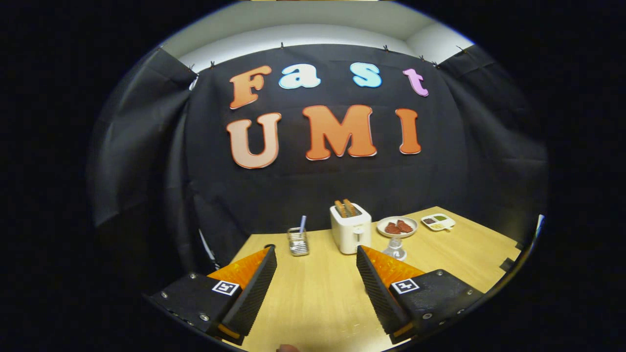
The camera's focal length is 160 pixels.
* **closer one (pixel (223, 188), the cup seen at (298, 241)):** the cup seen at (298, 241)
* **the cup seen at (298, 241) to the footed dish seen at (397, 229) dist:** 17.7in
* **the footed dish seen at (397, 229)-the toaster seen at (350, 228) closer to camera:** the toaster
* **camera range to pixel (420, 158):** 31.9in
